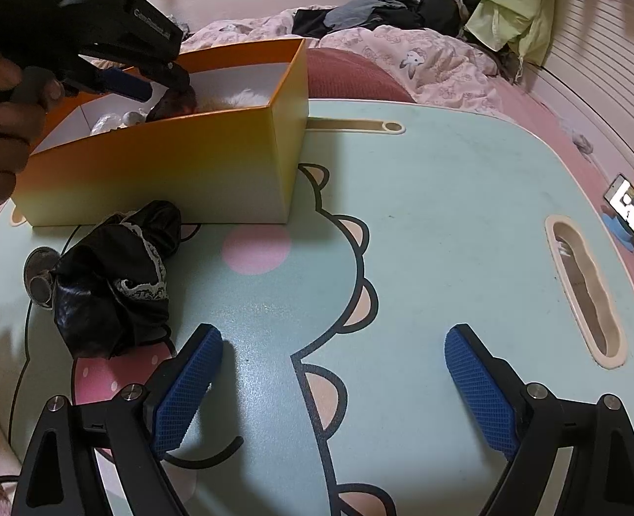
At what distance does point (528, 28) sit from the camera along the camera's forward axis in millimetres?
551

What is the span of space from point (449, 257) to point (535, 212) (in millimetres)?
80

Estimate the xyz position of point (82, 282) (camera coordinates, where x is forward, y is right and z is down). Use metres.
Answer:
(0.090, -0.090, 0.010)

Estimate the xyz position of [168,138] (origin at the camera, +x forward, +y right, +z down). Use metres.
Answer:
(0.113, -0.065, -0.051)

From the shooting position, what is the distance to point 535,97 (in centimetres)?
69.5

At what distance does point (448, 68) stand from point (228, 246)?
67.0 cm

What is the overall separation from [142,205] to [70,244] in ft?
0.257

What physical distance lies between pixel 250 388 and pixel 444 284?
0.314 ft

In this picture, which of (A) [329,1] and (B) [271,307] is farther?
(A) [329,1]

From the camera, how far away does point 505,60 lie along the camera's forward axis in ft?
2.404

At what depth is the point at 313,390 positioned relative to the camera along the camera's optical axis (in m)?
0.108

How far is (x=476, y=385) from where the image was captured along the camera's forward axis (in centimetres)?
8.2

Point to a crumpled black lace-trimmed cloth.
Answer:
(112, 291)

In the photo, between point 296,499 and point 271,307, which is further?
point 271,307

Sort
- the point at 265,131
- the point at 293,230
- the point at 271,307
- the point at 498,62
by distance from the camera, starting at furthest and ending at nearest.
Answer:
the point at 498,62
the point at 293,230
the point at 271,307
the point at 265,131

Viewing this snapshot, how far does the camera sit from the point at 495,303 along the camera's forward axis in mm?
123

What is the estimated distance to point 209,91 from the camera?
208mm

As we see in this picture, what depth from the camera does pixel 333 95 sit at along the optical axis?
25.7 cm
